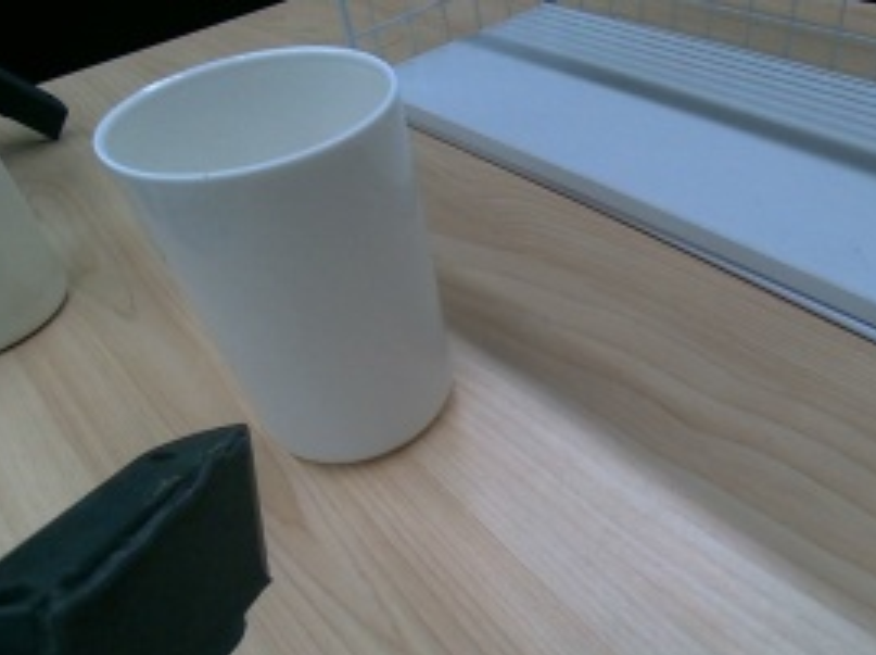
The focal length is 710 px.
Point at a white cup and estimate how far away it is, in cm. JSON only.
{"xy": [317, 210], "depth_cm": 15.6}
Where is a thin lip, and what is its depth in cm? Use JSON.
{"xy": [327, 53], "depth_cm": 19.0}
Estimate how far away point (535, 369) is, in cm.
24.6
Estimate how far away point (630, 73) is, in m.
0.373
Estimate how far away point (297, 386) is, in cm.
19.1
